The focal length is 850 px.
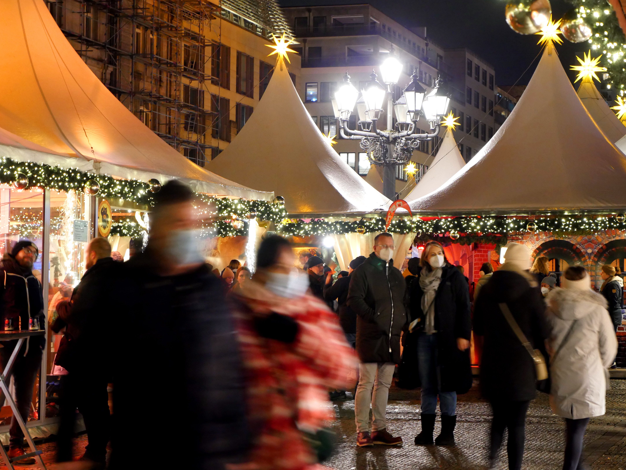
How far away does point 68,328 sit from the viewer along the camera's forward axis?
720cm

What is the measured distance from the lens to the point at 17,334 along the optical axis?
6998mm

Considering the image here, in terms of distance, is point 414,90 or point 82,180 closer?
point 82,180

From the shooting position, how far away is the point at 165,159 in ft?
41.0

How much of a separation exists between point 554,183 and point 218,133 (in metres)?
29.5

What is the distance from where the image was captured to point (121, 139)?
38.6 feet

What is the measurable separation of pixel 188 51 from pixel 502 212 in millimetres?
27653

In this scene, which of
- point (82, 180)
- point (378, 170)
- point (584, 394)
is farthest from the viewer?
point (378, 170)

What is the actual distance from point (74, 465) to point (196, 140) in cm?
3769

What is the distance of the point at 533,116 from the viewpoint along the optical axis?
17.4 m

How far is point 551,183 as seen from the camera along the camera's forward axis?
1622 cm

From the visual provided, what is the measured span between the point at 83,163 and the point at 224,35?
35737mm

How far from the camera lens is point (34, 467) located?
291 inches

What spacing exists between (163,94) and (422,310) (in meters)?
32.0

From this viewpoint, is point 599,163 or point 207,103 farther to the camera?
point 207,103

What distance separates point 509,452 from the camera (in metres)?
5.90

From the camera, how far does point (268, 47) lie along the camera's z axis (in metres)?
43.2

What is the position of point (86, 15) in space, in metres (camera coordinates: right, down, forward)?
(-8.95, -8.66, 33.43)

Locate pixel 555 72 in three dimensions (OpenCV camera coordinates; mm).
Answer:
(5073, -3390, 17628)

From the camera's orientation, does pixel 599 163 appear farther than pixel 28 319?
Yes

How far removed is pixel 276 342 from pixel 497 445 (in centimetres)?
270

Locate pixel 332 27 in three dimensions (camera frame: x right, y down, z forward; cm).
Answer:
(158, -1687, 6868)

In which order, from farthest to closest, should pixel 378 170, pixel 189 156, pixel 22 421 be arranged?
pixel 378 170
pixel 189 156
pixel 22 421
